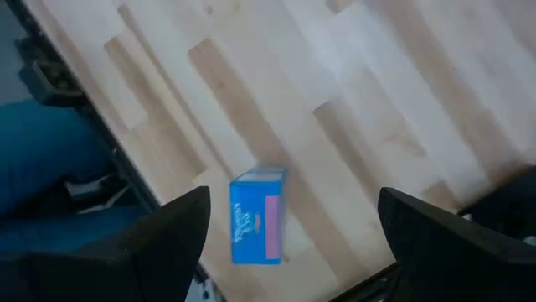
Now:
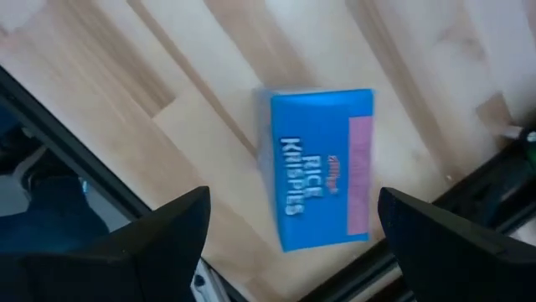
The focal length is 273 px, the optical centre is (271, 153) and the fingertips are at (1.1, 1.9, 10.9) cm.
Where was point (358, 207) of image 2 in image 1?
[271, 243]
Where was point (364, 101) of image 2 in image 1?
[274, 188]
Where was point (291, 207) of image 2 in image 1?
[237, 238]
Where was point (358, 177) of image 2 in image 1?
[270, 226]
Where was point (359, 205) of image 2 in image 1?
[272, 242]
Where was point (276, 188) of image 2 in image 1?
[230, 227]
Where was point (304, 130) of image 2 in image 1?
[243, 200]
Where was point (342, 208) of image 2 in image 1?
[262, 242]
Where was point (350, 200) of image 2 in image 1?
[266, 238]
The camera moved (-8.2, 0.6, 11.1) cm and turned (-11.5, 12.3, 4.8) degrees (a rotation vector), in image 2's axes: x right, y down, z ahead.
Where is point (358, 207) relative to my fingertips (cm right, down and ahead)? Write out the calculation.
Same point in image 1: (271, 243)
Lens distortion: small
Without the rotation = (271, 243) rotated by (11.5, -12.3, -4.8) degrees = (218, 188)
Disparity in x = 218 - 358 = -140 px
Pixels from centre = 218 - 271 = -53 px
Depth = (focal length * move right - pixels from centre * move ahead) / disparity = (273 * (-8.2) - (-53) * 11.1) / (-140) = (-2238.6 - (-588.3)) / (-140) = -1650.3 / (-140) = 11.8 cm
Right of the camera = (x - centre x) * depth / focal length = (358 - 271) * 11.8 / 273 = 3.8 cm
Down from the camera = (y - centre y) * depth / focal length = (207 - 153) * 11.8 / 273 = 2.3 cm
Offset = (right, down, depth) - fingertips = (3.8, 2.3, 11.8) - (1.1, 1.9, 10.9) = (2.7, 0.4, 0.9) cm
Between the fingers? maybe
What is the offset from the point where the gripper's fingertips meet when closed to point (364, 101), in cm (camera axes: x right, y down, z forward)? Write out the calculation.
Same point in image 1: (274, 188)
Lens distortion: small
Without the rotation = (274, 188) rotated by (11.5, -12.3, -4.8) degrees = (215, 135)
Disparity in x = 215 - 364 = -149 px
Pixels from centre = 215 - 271 = -56 px
Depth = (focal length * move right - pixels from centre * move ahead) / disparity = (273 * (-8.2) - (-56) * 11.1) / (-149) = (-2238.6 - (-621.6)) / (-149) = -1617 / (-149) = 10.9 cm
Right of the camera = (x - centre x) * depth / focal length = (364 - 271) * 10.9 / 273 = 3.7 cm
Down from the camera = (y - centre y) * depth / focal length = (101 - 153) * 10.9 / 273 = -2.1 cm
Offset = (right, down, depth) - fingertips = (3.7, -2.1, 10.9) - (1.1, 1.9, 10.9) = (2.6, -4.0, 0.0) cm
Between the fingers? no
